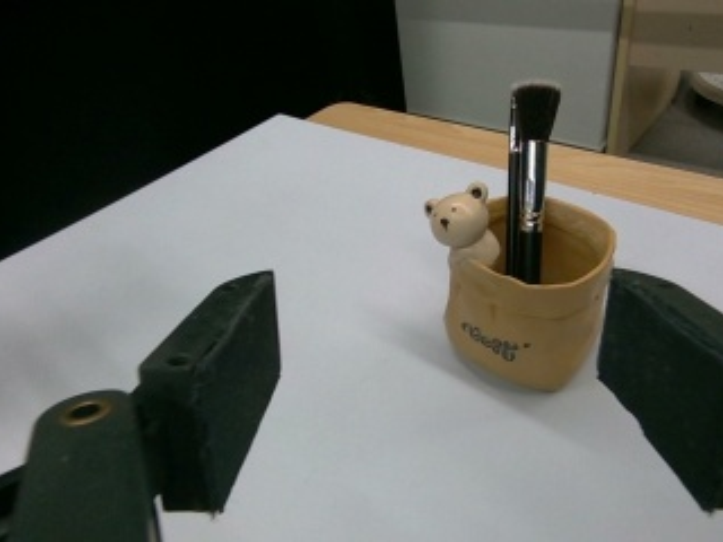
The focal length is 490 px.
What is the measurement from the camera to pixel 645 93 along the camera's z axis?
4.750ft

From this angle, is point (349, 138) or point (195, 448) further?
point (349, 138)

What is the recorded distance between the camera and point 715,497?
6.8 cm

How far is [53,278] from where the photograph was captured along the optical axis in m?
0.432

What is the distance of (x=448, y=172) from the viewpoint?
1.435 feet

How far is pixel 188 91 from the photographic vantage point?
1184 mm

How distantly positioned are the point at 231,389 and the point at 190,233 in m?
0.394

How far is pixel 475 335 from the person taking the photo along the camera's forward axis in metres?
0.248

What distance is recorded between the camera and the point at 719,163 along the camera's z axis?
1.383 metres

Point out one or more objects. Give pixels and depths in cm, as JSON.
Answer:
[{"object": "black makeup brush", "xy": [529, 170], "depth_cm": 23.9}]

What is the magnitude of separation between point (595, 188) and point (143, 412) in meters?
0.422

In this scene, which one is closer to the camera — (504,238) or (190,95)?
(504,238)

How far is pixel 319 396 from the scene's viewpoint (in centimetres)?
28.0

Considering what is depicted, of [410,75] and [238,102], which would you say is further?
[410,75]

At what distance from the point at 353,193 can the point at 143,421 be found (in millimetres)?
389

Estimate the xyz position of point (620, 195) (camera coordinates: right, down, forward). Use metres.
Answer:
(0.217, -0.064, 0.395)

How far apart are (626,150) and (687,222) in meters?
1.371

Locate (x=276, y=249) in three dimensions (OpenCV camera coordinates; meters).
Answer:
(-0.067, -0.017, 0.400)
